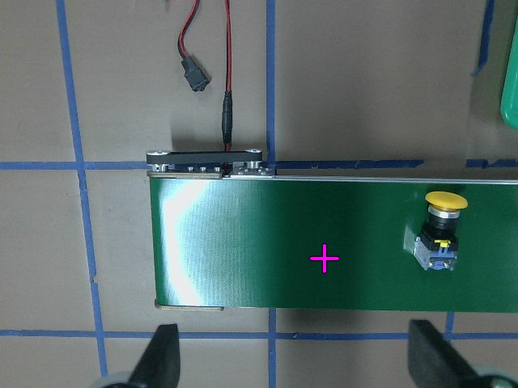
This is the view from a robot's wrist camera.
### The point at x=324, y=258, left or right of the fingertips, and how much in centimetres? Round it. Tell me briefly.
The lateral offset of the point at x=324, y=258 from the gripper fingertips is 5 centimetres right.

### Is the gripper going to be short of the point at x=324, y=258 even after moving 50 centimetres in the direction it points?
no

